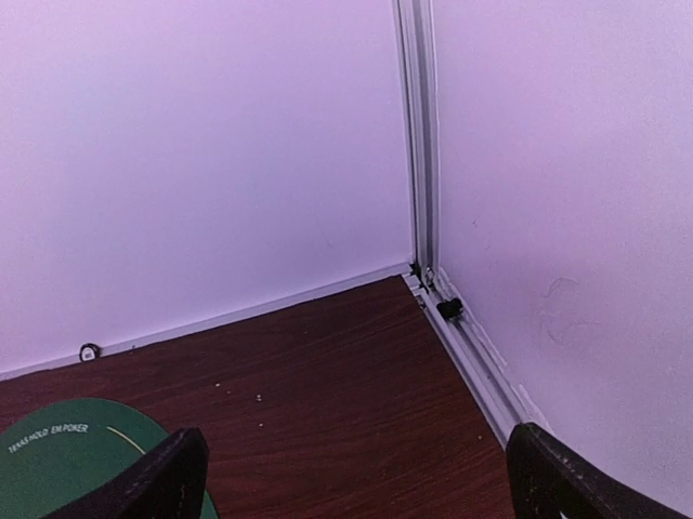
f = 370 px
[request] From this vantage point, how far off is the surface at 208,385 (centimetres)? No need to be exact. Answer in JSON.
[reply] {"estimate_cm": 40}
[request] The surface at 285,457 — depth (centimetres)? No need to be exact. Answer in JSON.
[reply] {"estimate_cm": 32}
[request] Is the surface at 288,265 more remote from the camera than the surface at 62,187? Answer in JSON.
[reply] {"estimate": true}
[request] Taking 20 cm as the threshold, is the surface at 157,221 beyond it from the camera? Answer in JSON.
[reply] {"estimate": true}
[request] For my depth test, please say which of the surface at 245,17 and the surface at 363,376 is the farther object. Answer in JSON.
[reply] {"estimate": "surface at 363,376"}
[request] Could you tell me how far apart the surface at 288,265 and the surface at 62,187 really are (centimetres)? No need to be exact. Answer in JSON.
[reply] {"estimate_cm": 32}
